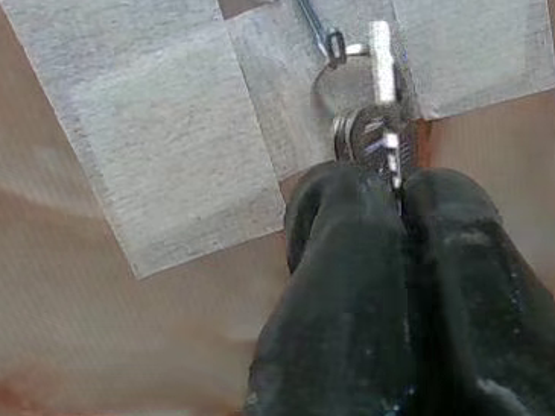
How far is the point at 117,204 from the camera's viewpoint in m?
0.12

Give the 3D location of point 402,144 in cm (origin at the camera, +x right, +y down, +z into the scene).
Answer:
(2.5, -1.3, 12.2)

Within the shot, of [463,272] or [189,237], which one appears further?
[189,237]

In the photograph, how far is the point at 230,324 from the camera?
0.441 feet

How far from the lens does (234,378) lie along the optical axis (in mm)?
141

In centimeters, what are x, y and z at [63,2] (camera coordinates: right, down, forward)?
(-3.4, -3.3, 10.2)

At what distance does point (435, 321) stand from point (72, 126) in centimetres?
7.4

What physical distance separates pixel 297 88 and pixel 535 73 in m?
0.05

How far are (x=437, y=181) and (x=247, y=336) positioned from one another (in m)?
0.06

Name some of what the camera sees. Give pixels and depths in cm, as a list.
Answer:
- hook (306, 8): 10.9 cm
- keys (374, 123): 12.0 cm

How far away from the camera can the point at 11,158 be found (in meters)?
0.11

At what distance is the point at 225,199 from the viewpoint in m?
0.12

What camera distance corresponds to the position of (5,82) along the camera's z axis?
106 mm

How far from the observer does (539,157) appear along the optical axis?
0.13 metres

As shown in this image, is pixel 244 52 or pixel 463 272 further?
pixel 244 52

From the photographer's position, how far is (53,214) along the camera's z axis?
0.12 meters

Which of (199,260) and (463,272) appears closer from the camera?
(463,272)
